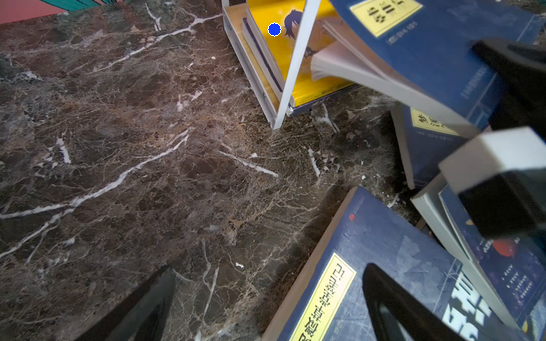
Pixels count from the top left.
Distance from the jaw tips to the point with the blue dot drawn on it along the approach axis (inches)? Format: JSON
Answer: {"result_in": 8.8}
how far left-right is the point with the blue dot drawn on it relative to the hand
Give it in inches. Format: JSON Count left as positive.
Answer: {"left_in": -0.5}
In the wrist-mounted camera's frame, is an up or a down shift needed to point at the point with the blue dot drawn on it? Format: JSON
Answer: {"result": "up"}
